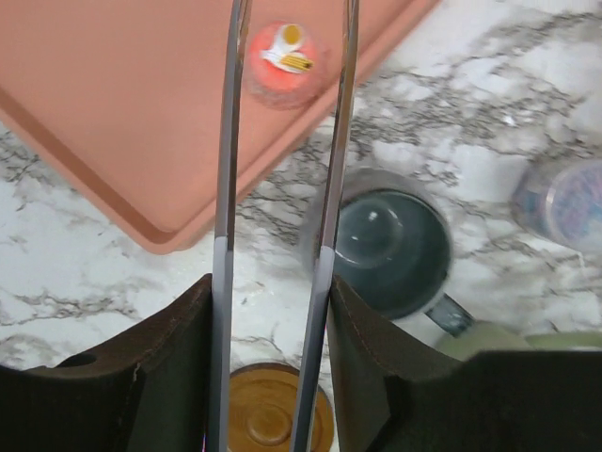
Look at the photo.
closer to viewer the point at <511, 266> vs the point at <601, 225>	point at <601, 225>
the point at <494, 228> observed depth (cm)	31.2
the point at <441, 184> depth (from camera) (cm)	30.6
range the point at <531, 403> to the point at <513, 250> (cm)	31.6
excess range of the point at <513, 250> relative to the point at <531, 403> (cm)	28.2
